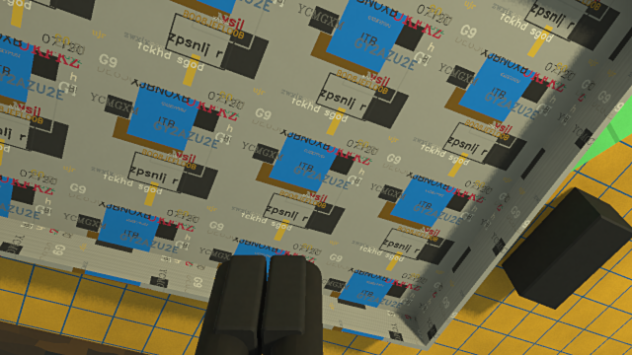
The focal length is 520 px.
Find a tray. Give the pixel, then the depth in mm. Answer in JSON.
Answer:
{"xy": [299, 140], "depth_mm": 220}

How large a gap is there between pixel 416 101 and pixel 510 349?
0.628 feet

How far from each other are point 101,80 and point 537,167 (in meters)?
0.19

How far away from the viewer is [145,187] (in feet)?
0.74

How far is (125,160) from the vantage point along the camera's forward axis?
0.22 meters

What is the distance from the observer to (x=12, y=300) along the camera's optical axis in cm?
26.0

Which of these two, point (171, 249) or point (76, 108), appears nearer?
point (76, 108)

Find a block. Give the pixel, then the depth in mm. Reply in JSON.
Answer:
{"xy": [566, 248], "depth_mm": 244}

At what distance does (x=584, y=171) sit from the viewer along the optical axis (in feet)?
0.82

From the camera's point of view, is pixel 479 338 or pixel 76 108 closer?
pixel 76 108

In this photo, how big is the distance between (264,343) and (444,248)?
17.9cm

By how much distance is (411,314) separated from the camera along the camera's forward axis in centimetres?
28.7

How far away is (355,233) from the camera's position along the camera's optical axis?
9.89 inches

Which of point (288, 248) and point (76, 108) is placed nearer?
point (76, 108)

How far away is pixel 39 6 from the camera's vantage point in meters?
0.18

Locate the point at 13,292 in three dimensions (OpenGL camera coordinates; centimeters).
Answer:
(-15.1, -5.7, -25.7)

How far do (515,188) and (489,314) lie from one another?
0.10 metres

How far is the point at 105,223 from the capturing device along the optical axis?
0.23 meters

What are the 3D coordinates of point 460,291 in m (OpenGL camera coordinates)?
(0.072, -0.057, -0.258)
